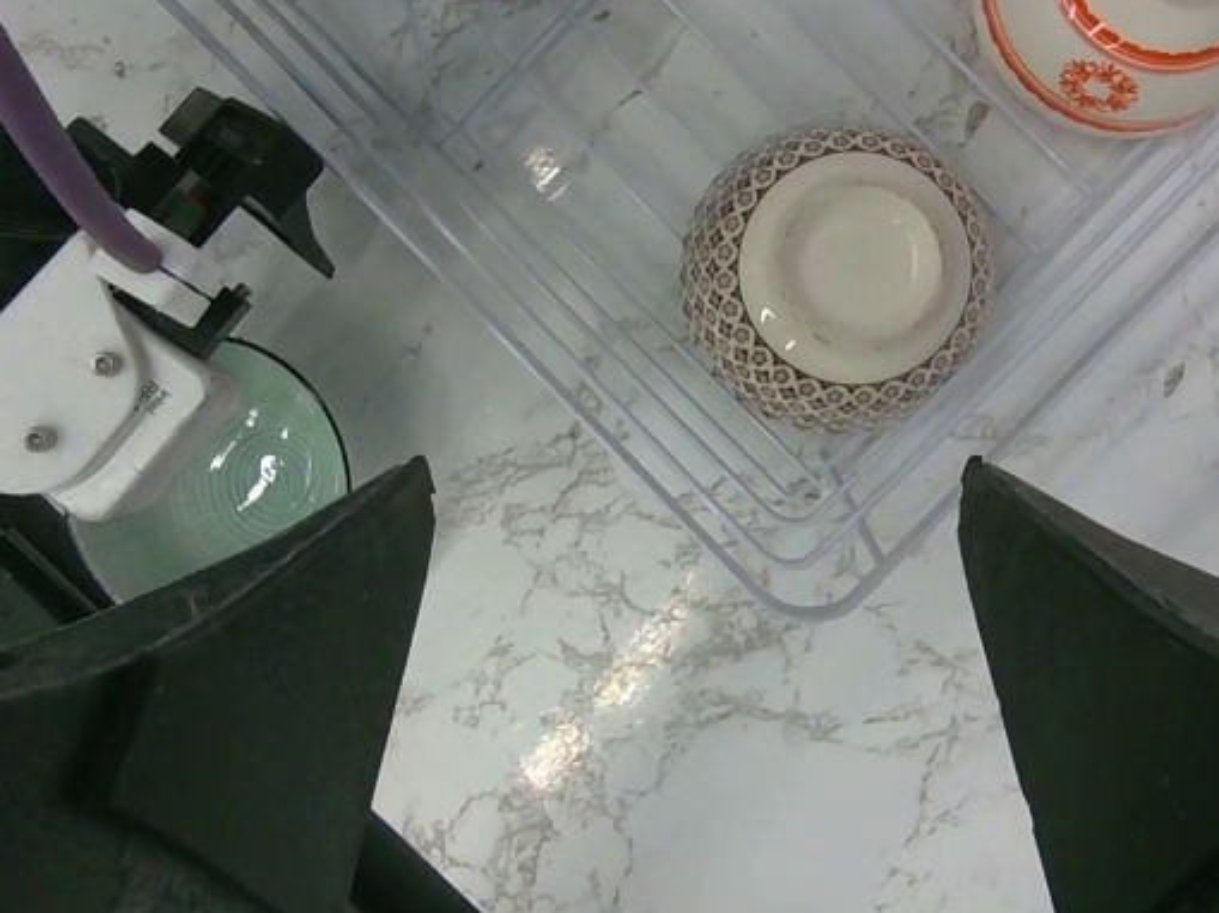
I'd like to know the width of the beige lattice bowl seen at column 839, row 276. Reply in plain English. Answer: roughly 10.5 cm
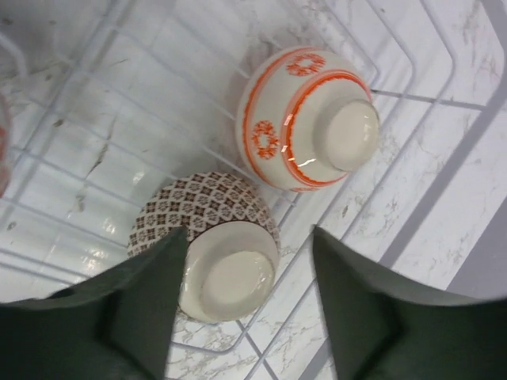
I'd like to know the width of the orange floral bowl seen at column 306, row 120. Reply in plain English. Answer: roughly 9.7 cm
